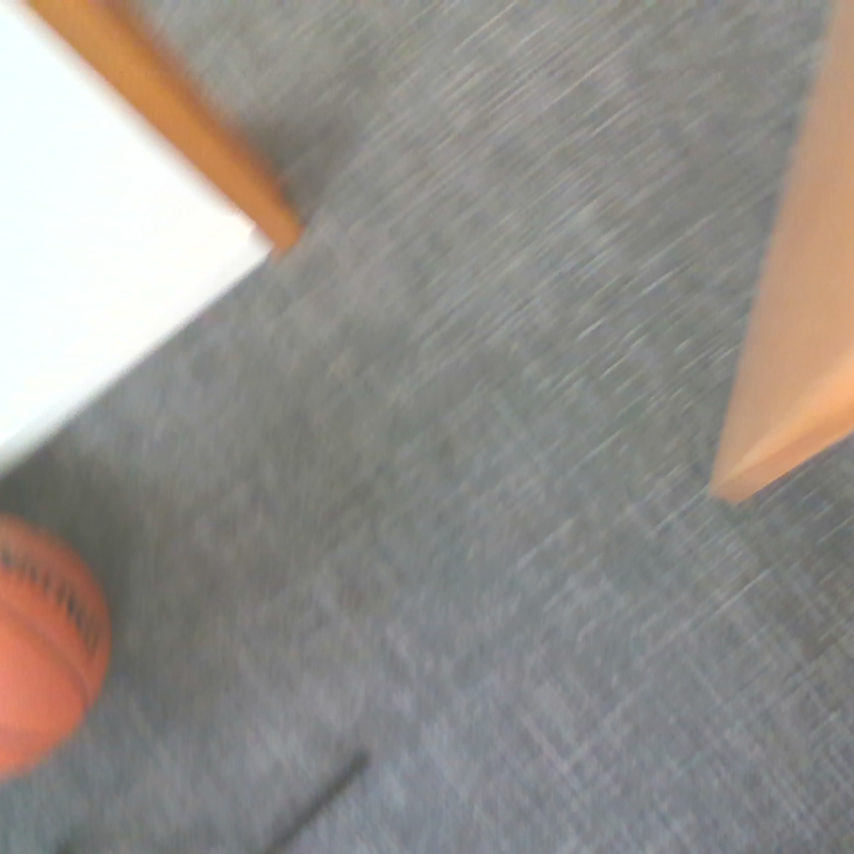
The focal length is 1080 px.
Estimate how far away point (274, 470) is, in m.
1.13
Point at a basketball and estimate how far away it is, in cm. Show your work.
Pixel: (34, 650)
Edges: (44, 532), (44, 755)
Span in pixels = 755 - 532 = 223 px
Physical span ≈ 20.8 cm
Depth = focal length * physical span / span in pixels = 1080 * 20.8 / 223 = 100.7 cm
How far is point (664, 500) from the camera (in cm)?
110.2
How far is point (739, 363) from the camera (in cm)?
110.7
